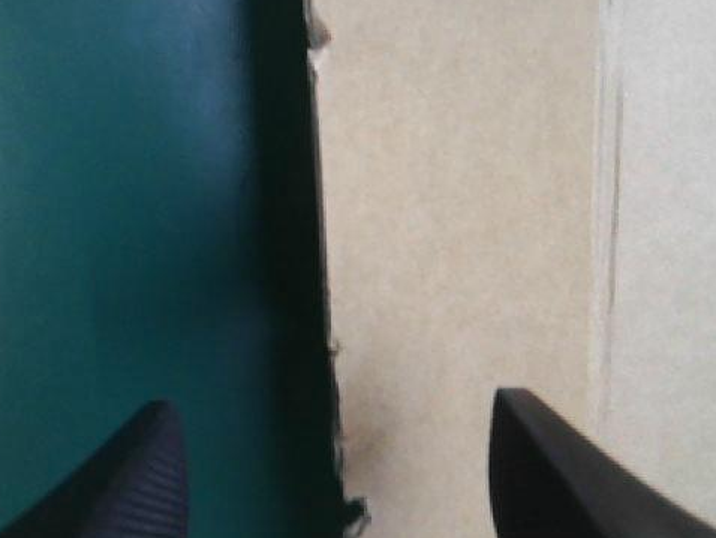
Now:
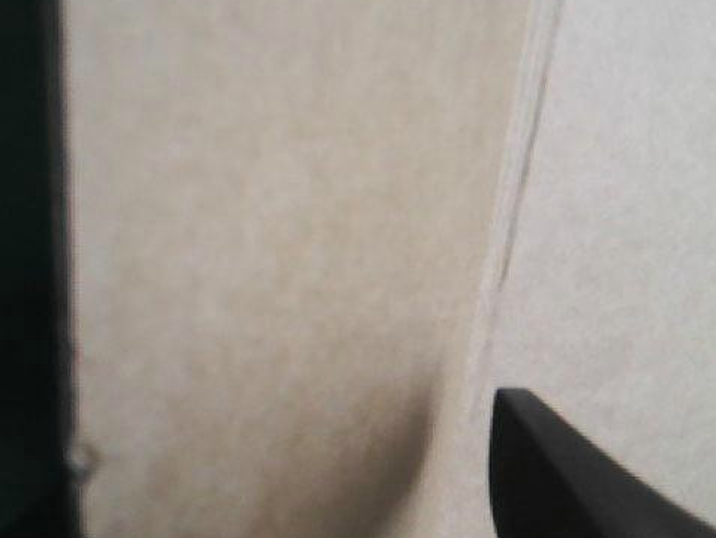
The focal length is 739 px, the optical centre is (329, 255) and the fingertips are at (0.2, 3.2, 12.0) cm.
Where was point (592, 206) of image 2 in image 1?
[678, 246]
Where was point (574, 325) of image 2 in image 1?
[682, 343]
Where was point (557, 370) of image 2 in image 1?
[675, 380]
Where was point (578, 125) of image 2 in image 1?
[653, 186]
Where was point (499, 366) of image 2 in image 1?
[620, 374]
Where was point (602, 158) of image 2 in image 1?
[679, 209]
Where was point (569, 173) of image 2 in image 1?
[653, 222]
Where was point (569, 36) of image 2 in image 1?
[632, 125]
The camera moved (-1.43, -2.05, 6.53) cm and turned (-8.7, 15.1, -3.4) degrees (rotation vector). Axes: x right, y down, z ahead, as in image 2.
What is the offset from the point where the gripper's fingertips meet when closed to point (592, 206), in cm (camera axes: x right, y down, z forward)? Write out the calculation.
In image 1: (678, 246)
Lens distortion: small
Corrected for the turn = (678, 246) rotated by (8.7, -15.1, 3.4) degrees = (467, 151)
Shift in x = 467 − 592 = -125 px
Pixels from centre = 467 − 329 = 138 px
Depth = (focal length × move right − pixels from centre × move ahead) / shift = (739 × (-1.43) − 138 × 6.53) / (-125) = (-1056.77 − 901.14) / (-125) = -1957.91 / (-125) = 15.7 cm
Right of the camera = (x − centre x) × depth / focal length = (592 − 329) × 15.7 / 739 = 5.6 cm
Down from the camera = (y − centre y) × depth / focal length = (206 − 255) × 15.7 / 739 = -1.0 cm
Offset = (right, down, depth) − fingertips = (5.6, -1.0, 15.7) − (0.2, 3.2, 12.0) = (5.4, -4.2, 3.7) cm
Is that point where the fingertips would close? no
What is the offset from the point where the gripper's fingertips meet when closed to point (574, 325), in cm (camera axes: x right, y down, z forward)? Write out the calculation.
In image 1: (682, 343)
Lens distortion: small
Corrected for the turn = (682, 343) rotated by (8.7, -15.1, 3.4) degrees = (461, 241)
Shift in x = 461 − 574 = -113 px
Pixels from centre = 461 − 329 = 132 px
Depth = (focal length × move right − pixels from centre × move ahead) / shift = (739 × (-1.43) − 132 × 6.53) / (-113) = (-1056.77 − 861.96) / (-113) = -1918.73 / (-113) = 17.0 cm
Right of the camera = (x − centre x) × depth / focal length = (574 − 329) × 17.0 / 739 = 5.6 cm
Down from the camera = (y − centre y) × depth / focal length = (325 − 255) × 17.0 / 739 = 1.6 cm
Offset = (right, down, depth) − fingertips = (5.6, 1.6, 17.0) − (0.2, 3.2, 12.0) = (5.4, -1.6, 5.0) cm
Is that point where the fingertips would close? no
